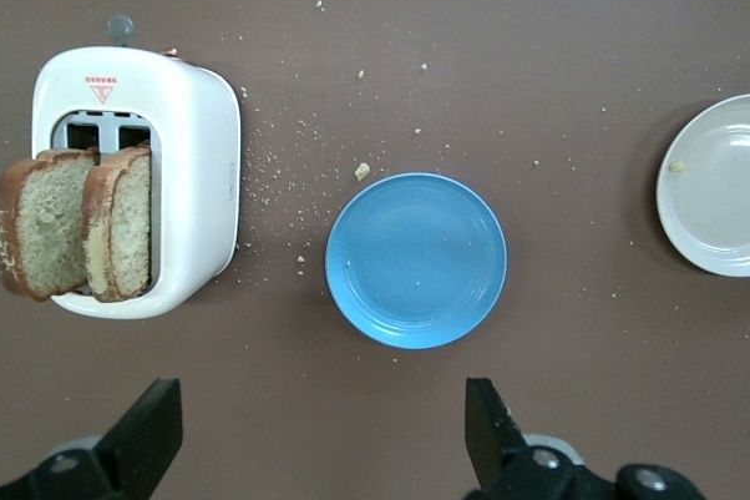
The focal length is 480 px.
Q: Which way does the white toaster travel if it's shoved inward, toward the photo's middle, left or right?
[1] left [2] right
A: [2] right
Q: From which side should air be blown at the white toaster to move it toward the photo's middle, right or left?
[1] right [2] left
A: [2] left
